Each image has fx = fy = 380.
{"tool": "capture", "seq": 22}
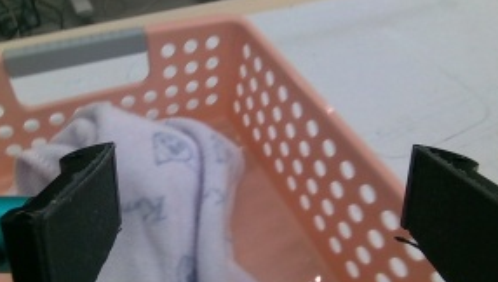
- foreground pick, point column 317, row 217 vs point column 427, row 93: Point column 317, row 217
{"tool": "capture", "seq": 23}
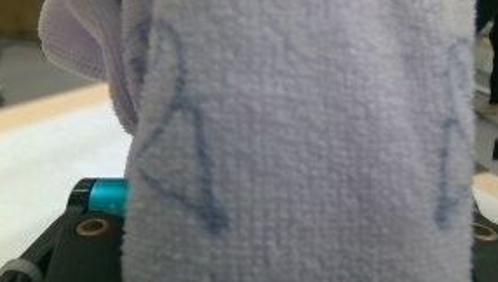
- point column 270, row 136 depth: 0.054 m
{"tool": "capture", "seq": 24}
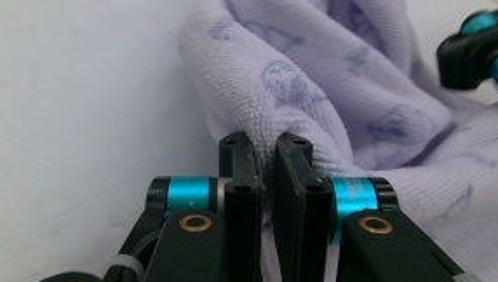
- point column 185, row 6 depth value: 0.227 m
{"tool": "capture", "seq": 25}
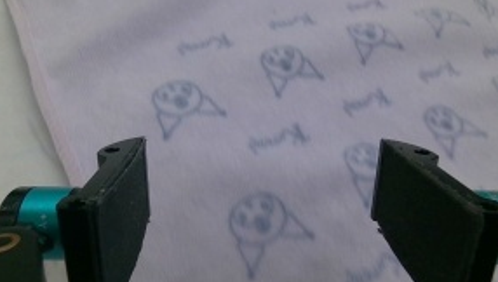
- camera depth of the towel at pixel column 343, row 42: 0.207 m
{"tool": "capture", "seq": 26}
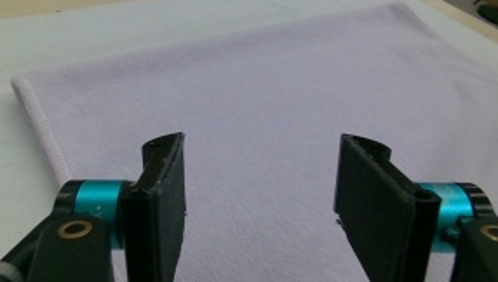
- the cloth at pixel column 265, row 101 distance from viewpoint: 0.262 m
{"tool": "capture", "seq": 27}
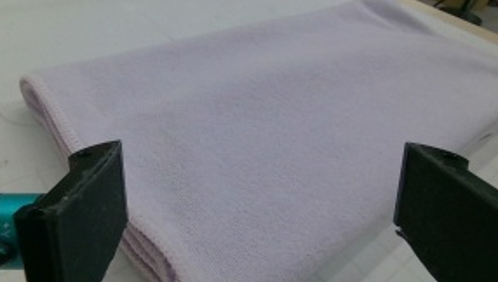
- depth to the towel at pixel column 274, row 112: 0.229 m
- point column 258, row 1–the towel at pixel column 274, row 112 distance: 0.232 m
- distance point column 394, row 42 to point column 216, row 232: 0.255 m
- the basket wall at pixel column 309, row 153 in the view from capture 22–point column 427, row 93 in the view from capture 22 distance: 0.200 m
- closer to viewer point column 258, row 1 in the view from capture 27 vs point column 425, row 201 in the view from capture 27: Point column 425, row 201 in the view from capture 27
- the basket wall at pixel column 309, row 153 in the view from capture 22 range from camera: 0.210 m
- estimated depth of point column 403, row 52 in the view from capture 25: 0.213 m
